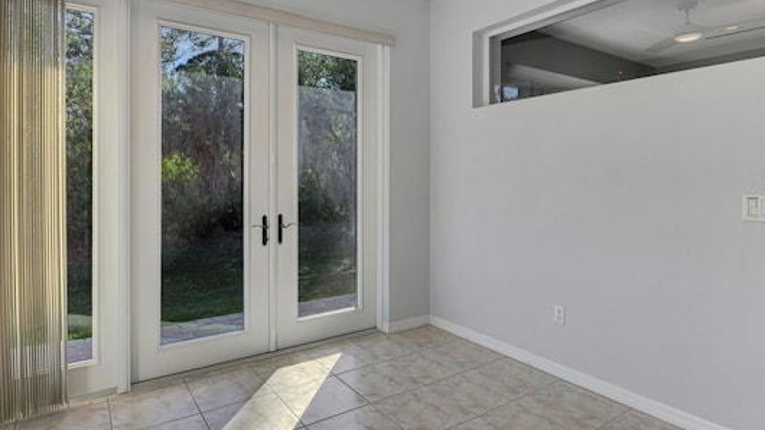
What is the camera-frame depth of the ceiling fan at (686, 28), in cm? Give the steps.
Edges: (649, 48), (708, 28)
Actual size across the view ≈ 33.6 cm
Apparent size = √((708 - 649)² + (48 - 28)²) = 62 px
Focal length ≈ 450 px
Distance = focal length · actual size / apparent size = 450 · 33.6 / 62 = 243.9 cm
